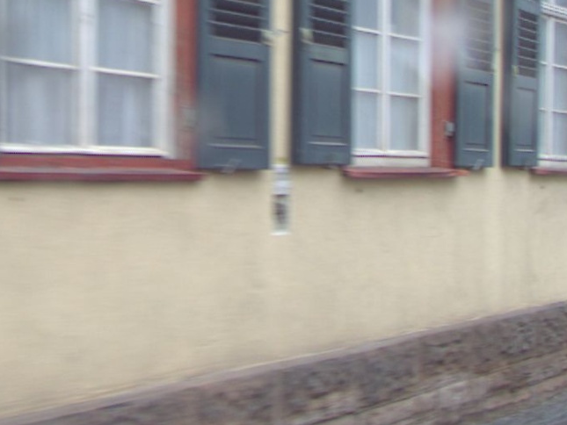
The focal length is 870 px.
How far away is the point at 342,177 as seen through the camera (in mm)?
4594

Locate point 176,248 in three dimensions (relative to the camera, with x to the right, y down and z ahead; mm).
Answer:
(-458, 146, 3738)

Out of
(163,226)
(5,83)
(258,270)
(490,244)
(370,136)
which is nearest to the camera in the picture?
(5,83)

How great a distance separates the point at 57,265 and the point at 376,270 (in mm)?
2118

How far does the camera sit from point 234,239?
4.01m

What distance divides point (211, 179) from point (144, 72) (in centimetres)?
55

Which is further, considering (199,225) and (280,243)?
(280,243)

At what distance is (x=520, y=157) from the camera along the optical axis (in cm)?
604

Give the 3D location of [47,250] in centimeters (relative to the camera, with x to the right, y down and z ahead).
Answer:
(-88, 14, 320)

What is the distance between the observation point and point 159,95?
3.79 m

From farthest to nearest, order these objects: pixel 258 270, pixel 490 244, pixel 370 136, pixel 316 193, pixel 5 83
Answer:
pixel 490 244 > pixel 370 136 > pixel 316 193 > pixel 258 270 > pixel 5 83

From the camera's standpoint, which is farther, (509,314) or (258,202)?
(509,314)

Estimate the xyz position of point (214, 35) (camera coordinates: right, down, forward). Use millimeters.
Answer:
(-302, -740, 3784)

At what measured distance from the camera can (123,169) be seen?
3.43 m

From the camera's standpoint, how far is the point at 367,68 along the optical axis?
199 inches

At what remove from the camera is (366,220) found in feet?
15.6

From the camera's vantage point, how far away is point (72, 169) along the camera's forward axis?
3.29 m

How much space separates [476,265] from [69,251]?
313 cm

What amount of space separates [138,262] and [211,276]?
438 mm

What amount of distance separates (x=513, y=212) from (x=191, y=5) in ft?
10.2

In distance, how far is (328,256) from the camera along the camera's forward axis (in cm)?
456

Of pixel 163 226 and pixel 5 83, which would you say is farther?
pixel 163 226

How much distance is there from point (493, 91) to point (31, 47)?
10.9 feet
